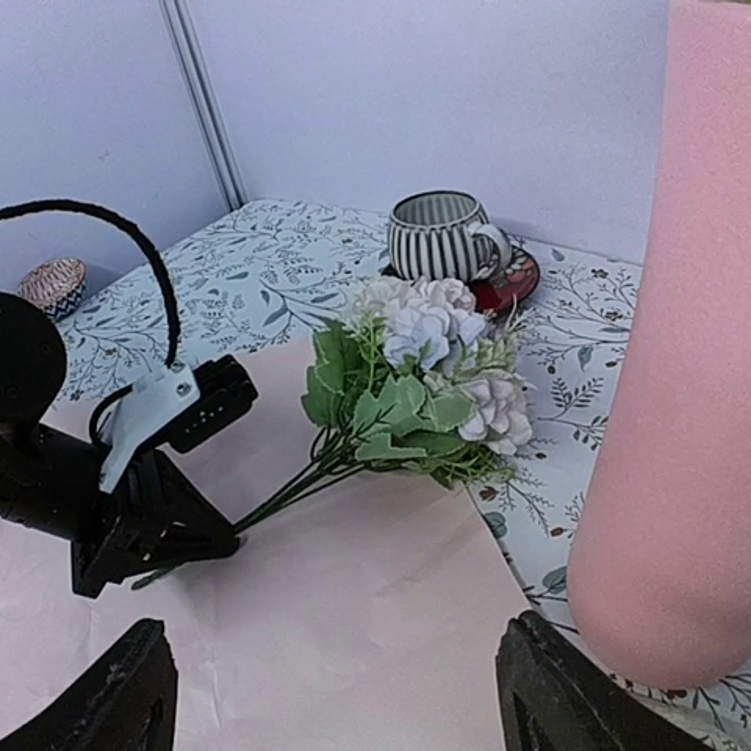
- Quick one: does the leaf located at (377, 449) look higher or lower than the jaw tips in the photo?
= higher
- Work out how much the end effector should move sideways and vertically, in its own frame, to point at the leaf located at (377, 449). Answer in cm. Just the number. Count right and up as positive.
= 2.9, -9.1
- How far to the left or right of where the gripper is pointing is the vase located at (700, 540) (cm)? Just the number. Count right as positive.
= 11.4
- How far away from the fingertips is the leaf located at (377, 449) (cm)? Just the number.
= 22.8
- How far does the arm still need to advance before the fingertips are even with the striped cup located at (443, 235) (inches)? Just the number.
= 15.6
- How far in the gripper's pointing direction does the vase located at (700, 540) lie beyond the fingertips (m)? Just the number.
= 0.035
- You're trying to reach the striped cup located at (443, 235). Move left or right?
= right
